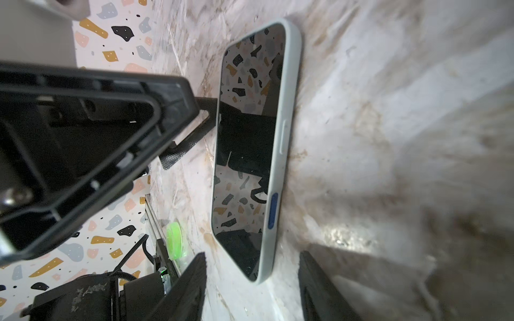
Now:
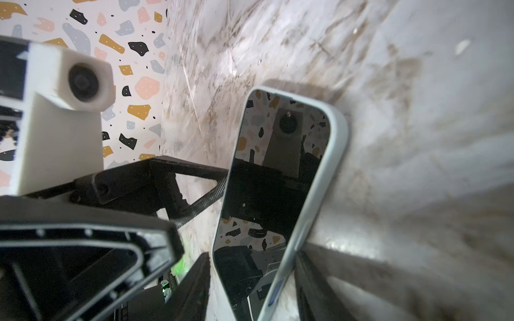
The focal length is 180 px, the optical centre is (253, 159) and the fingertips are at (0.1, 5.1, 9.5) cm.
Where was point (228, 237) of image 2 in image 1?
[224, 206]
